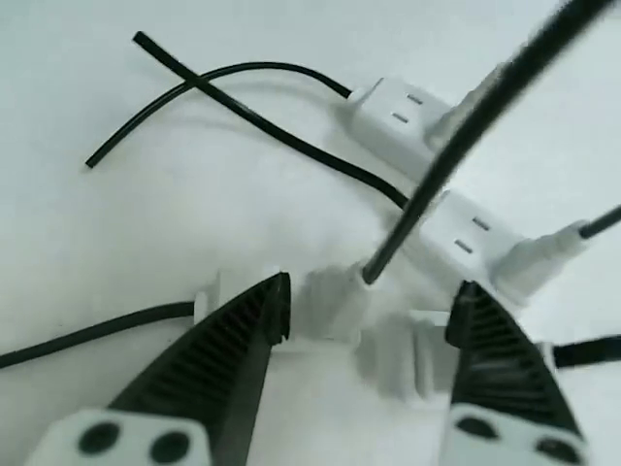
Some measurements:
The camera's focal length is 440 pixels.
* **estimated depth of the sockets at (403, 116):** 7.3 in
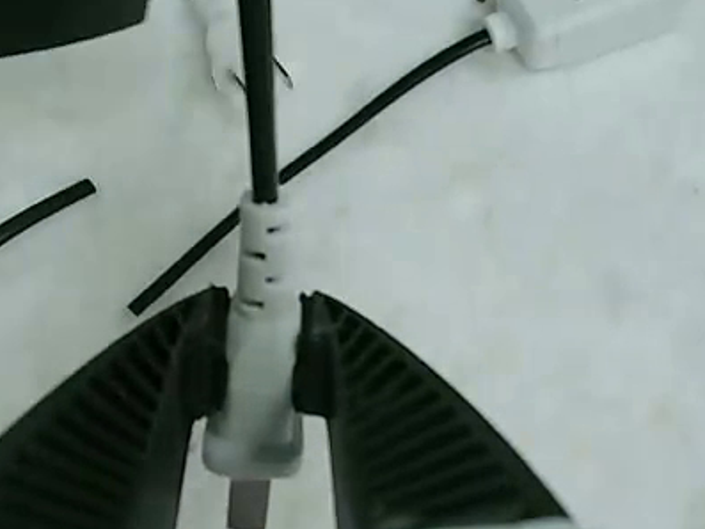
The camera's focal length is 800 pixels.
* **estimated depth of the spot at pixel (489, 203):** 8.9 in
